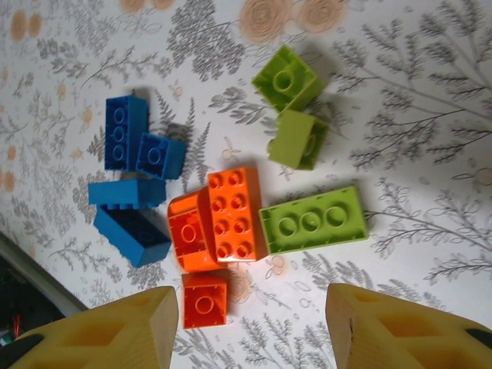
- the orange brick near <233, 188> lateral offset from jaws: 1.0 cm left.
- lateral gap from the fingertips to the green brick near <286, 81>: 2.4 cm right.
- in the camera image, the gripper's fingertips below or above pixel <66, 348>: Above.
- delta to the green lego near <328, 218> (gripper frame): 4.9 cm right, then 2.5 cm down, then 8.8 cm forward.
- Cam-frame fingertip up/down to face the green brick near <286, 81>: Up.
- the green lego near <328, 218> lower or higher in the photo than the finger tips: Higher.
